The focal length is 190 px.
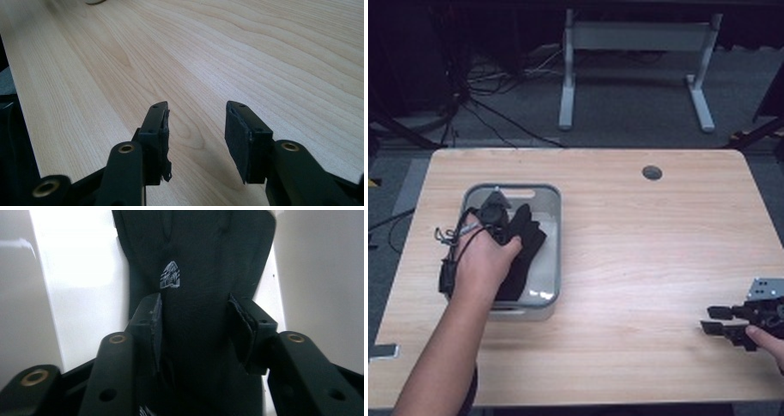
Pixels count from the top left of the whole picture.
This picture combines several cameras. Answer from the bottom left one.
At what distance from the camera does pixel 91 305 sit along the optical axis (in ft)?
0.440

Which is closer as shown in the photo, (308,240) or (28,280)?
(28,280)

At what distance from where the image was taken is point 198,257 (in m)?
0.115

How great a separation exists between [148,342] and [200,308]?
0.142 ft

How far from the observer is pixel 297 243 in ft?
0.541

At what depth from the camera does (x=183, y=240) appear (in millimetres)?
116

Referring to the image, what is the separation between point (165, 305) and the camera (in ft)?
0.362

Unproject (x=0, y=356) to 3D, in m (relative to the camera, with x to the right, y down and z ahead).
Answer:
(-0.121, 0.029, 0.123)

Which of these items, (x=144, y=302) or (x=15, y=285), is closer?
(x=144, y=302)

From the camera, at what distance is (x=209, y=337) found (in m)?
0.108

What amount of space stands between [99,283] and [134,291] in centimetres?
2.8

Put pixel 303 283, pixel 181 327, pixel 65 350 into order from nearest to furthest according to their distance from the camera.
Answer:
1. pixel 181 327
2. pixel 65 350
3. pixel 303 283

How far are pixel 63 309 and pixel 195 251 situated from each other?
0.099 m

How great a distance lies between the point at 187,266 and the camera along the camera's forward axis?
4.49 inches

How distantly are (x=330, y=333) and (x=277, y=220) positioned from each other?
115 mm

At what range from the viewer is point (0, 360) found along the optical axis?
123mm

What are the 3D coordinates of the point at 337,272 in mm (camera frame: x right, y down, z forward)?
(146, -38, 173)
